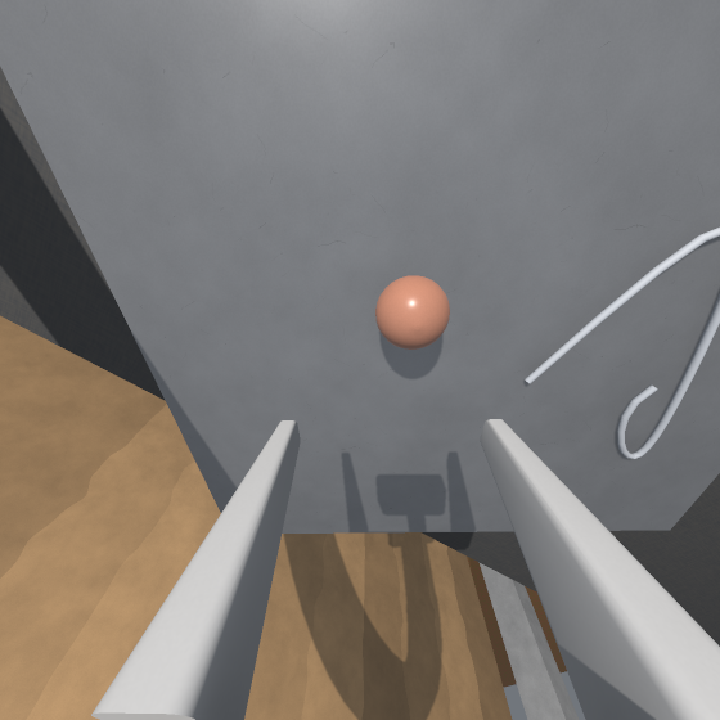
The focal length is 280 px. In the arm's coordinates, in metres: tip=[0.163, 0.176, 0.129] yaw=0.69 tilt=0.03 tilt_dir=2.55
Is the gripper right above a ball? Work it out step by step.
Ball: pixel (412, 313)
Where the gripper would land: (381, 343)
Offset right in the image ≈ 0.012 m
Offset up in the image ≈ 0.035 m
Image right, in the arm's axes = (cos(yaw), sin(yaw)) = (cos(0.69), sin(0.69)) = (0.771, 0.637)
Image up, in the arm's axes = (-sin(yaw), cos(yaw)) = (-0.637, 0.771)
Move = offset right × image right + offset up × image up = 0.012 × (0.771, 0.637) + 0.035 × (-0.637, 0.771) = (-0.013, 0.035) m
Target = tip + move = (0.163, 0.176) + (-0.013, 0.035) = (0.150, 0.211) m
Distance to move = √((-0.013)² + 0.035²) = 0.037 m
Lined up (within 0.02 m)? 0.037 ≥ 0.02, so no
